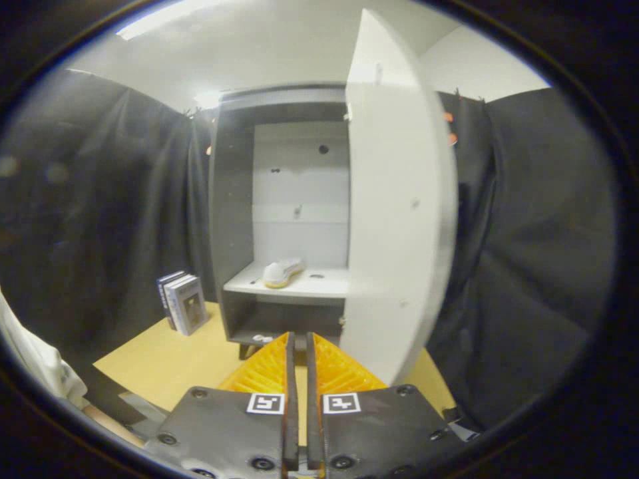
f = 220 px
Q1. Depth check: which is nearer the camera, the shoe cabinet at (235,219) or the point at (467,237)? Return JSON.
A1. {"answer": "shoe cabinet at (235,219)"}

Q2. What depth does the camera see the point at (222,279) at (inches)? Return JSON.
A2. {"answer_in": 21.2}

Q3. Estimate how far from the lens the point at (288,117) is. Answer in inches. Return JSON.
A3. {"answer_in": 23.9}

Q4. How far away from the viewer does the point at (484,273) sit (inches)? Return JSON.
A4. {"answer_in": 32.9}

